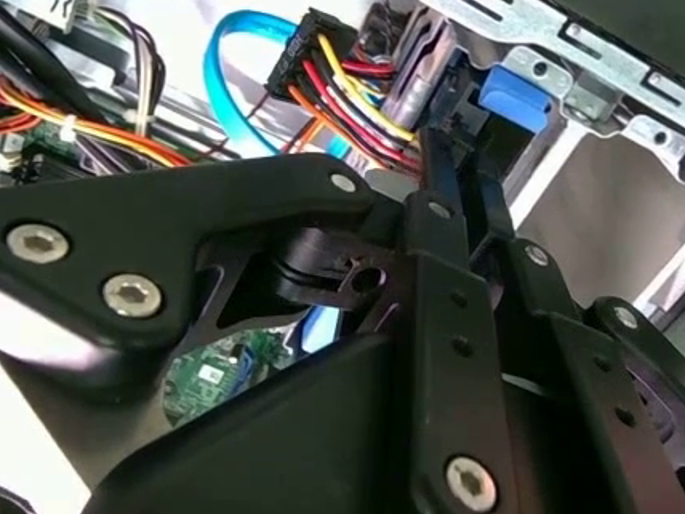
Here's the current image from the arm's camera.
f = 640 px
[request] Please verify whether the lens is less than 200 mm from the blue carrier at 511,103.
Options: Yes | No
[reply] Yes
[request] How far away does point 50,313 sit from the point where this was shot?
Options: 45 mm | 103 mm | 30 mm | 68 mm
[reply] 68 mm
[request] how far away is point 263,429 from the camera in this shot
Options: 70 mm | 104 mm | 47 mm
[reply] 70 mm
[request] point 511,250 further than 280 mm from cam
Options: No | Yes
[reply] No
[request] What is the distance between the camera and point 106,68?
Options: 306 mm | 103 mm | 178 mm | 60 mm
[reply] 306 mm
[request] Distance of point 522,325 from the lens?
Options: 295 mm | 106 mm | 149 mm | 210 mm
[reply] 106 mm
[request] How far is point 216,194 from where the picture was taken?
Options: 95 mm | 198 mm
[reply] 95 mm
